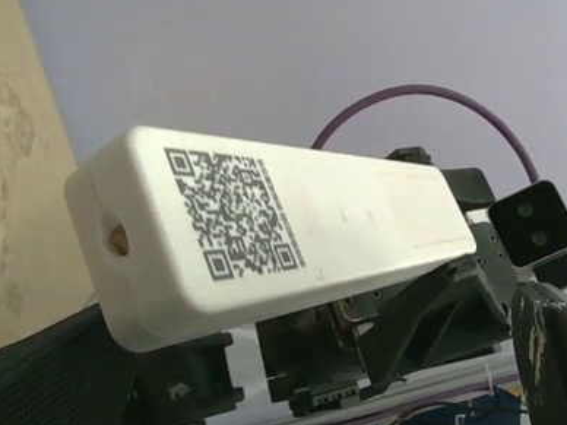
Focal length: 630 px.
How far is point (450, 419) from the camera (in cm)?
83.9
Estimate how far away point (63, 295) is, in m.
0.613
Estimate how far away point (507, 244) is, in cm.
35.4
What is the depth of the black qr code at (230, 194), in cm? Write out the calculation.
Real span ≈ 2.4 cm
Edges: (215, 152), (258, 273)
Span in the image = √((258 − 215)² + (273 − 152)²) = 128 px
Depth = focal length × real span ÷ span in the image = 630 × 2.4 ÷ 128 = 11.8 cm
